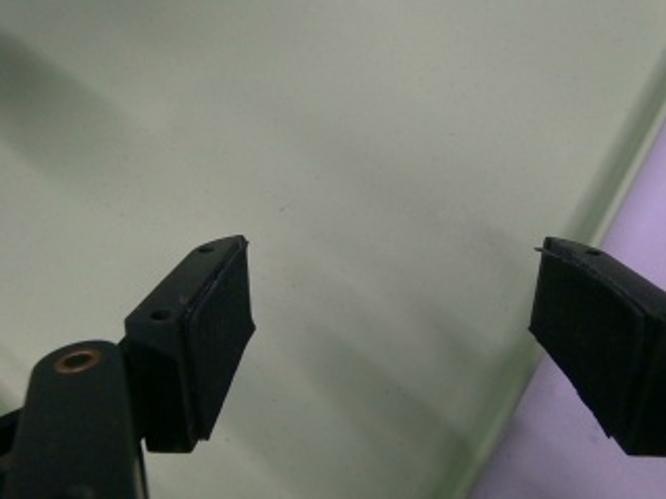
Input: Say whether the spot at [642, 221] is located less than 6 centimeters from the camera that shot this. Reply YES or NO.
Output: NO
Input: Between the spot at [465, 456] and the spot at [331, 300], what's the distance?
Output: about 5.7 centimeters
Input: Which of the spot at [565, 115] and the spot at [465, 456] is the camera farther from?
Output: the spot at [565, 115]
Input: what depth is the spot at [331, 300] at
Output: about 13.9 centimeters
Input: Checking: how far is the spot at [440, 63] from my camera right now?
Output: about 16.4 centimeters
Input: Along the viewing direction, how far away is the spot at [78, 331]?
Output: about 14.5 centimeters
Input: Give me the range from the camera to the spot at [558, 260].
Output: about 8.5 centimeters
